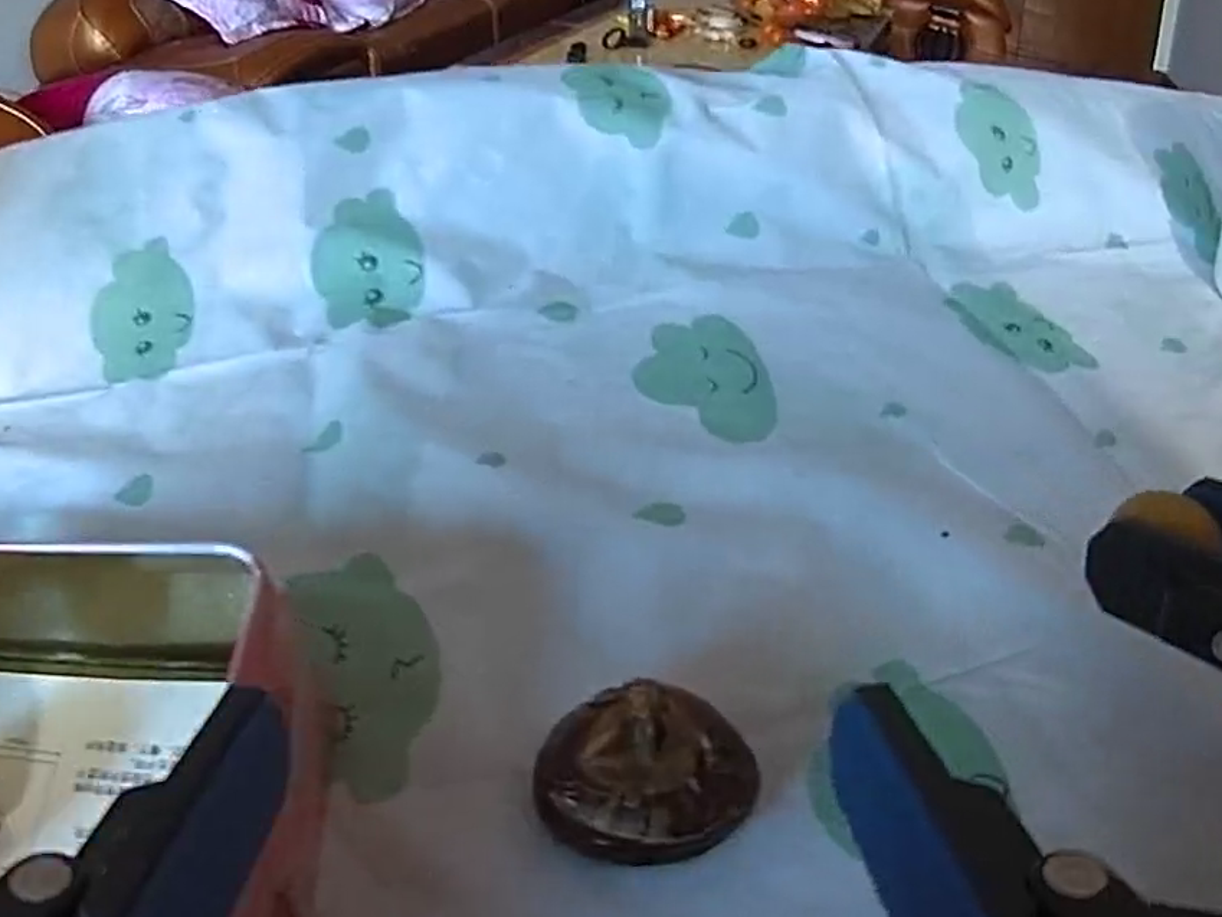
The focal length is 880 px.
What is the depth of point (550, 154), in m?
0.332
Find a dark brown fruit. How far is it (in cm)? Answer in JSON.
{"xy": [645, 770], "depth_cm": 15.3}
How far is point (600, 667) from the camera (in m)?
0.195
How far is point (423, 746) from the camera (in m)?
0.179
